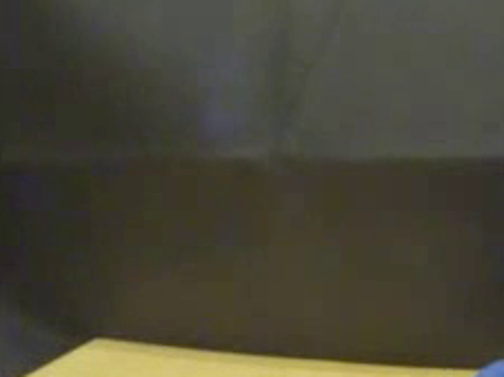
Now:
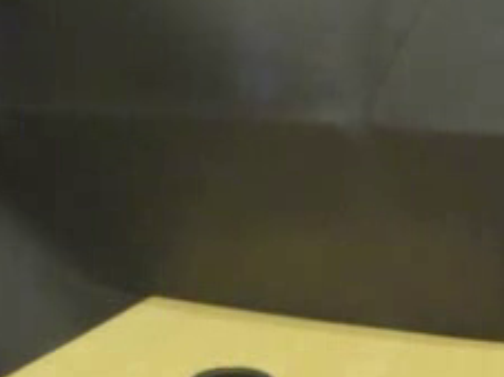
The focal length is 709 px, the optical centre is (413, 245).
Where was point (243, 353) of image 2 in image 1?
out of view
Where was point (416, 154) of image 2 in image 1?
[334, 181]
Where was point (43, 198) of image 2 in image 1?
out of view
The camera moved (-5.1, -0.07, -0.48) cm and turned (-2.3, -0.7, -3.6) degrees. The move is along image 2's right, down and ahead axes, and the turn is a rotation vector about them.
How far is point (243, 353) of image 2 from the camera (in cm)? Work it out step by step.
Same point in image 1: out of view, so can't triangulate
Estimated depth ≈ 52.5 cm
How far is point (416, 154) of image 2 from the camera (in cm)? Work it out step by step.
Same point in image 1: (334, 181)
Lens distortion: too large to triangulate
Estimated depth ≈ 53.2 cm
